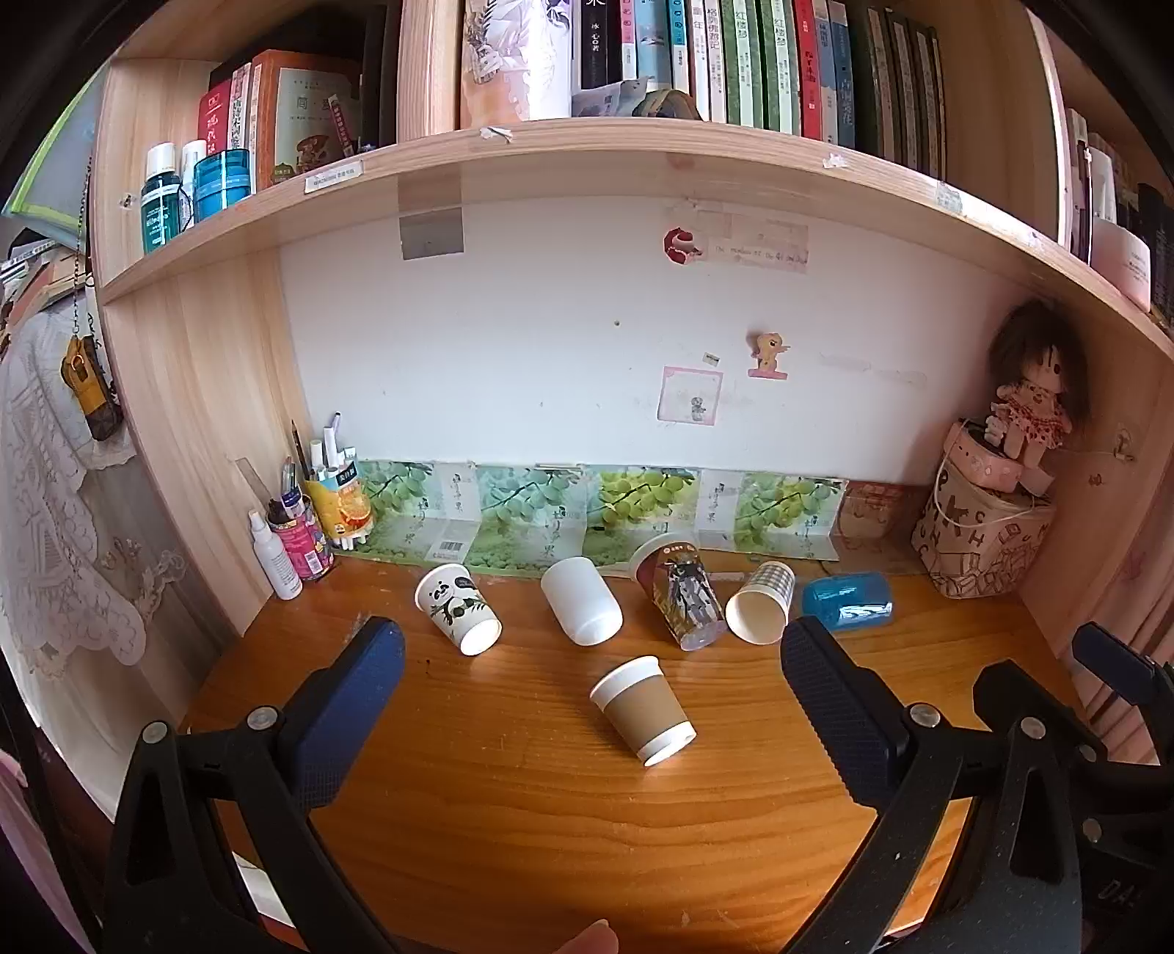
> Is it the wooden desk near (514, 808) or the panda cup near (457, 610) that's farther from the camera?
The panda cup sits farther back.
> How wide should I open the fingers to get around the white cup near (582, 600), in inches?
About 2.6 inches, judging by the image.
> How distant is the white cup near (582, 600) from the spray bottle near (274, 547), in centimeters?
Roughly 39.9 centimeters.
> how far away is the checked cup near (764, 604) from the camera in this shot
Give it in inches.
Estimated at 17.9 inches.
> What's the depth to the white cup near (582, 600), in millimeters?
It's roughly 464 millimeters from the lens.
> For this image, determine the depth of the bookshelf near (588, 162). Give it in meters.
The depth is 0.198 meters.
